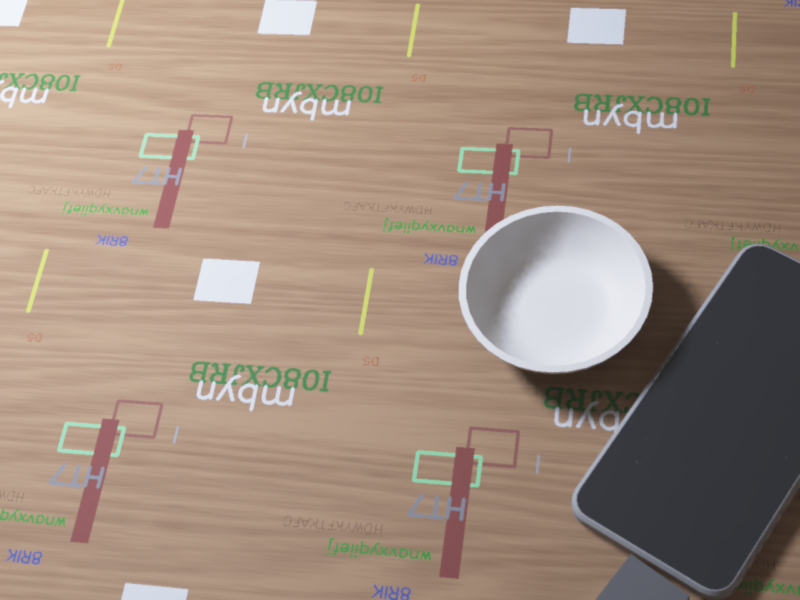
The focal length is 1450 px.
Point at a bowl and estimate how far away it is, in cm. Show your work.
Location: (555, 289)
Opposite edges: (459, 290), (651, 290)
Size in the image = 651 − 459 = 192 px
Physical size ≈ 8.1 cm
Depth = focal length × physical size / size in the image = 1450 × 8.1 / 192 = 61.2 cm
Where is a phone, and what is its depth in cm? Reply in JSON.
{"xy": [710, 436], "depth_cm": 58.9}
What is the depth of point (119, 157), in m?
0.71
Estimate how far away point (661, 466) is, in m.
0.58
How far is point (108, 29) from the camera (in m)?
0.75
